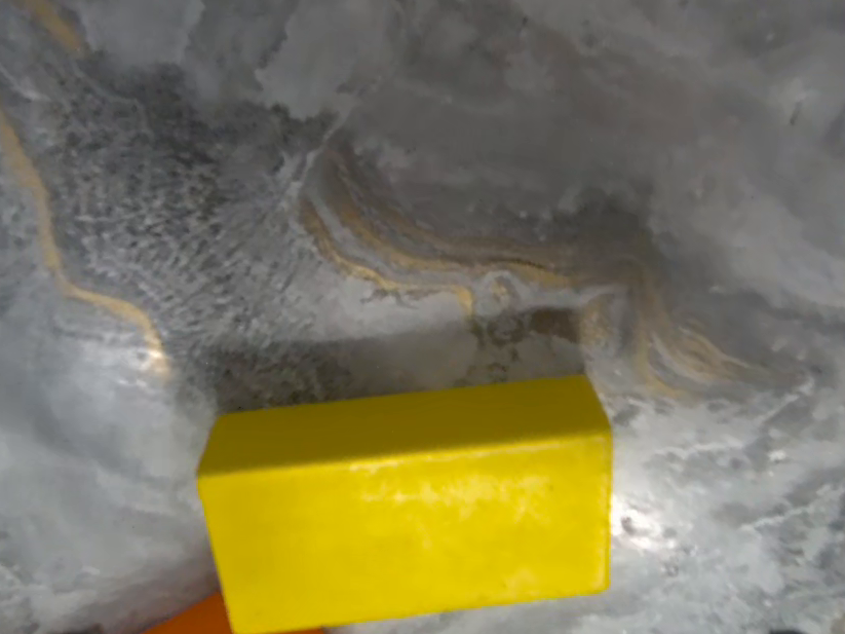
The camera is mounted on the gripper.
Side to side, the width of the yellow block is about 32mm.
Along its longest axis, the yellow block measures 59mm.
From the lens, the yellow block is about 100mm away.
